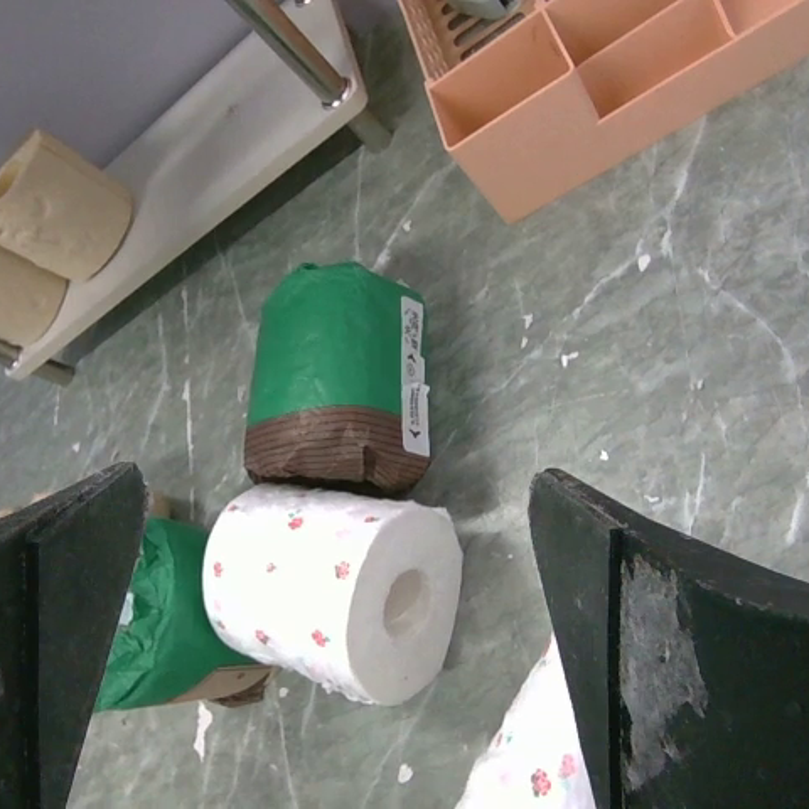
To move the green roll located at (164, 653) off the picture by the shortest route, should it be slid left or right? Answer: left
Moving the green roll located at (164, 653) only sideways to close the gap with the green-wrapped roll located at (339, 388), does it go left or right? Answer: right
